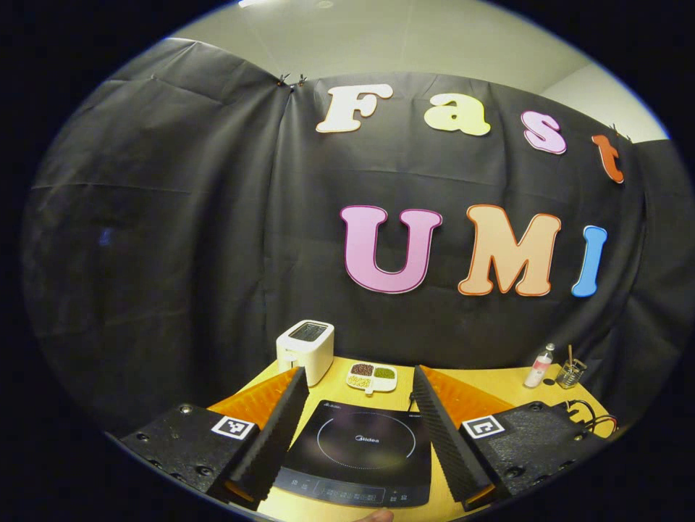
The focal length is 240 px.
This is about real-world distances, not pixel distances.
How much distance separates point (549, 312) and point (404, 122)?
939mm

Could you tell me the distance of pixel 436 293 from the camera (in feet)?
2.267

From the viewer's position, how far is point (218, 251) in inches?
27.40

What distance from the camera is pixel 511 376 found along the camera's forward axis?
0.575 meters

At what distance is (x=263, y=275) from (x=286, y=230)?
224 millimetres

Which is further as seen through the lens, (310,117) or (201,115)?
(310,117)

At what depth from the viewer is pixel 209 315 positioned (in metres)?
0.668

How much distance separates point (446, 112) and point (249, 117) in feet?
2.535

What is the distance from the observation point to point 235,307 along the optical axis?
76.5cm

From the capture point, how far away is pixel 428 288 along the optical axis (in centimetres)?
69.7

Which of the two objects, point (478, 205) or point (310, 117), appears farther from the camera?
point (310, 117)

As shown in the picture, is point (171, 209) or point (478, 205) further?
point (478, 205)

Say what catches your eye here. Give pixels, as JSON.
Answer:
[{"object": "cooktop", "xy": [360, 449]}]

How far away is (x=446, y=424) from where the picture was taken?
70 mm

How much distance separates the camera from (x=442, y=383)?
0.367ft

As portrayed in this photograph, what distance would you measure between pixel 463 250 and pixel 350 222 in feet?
1.235

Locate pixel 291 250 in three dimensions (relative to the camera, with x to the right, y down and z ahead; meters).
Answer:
(-0.207, -0.044, 0.834)

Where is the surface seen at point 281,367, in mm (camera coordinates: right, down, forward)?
(-183, 330, 555)
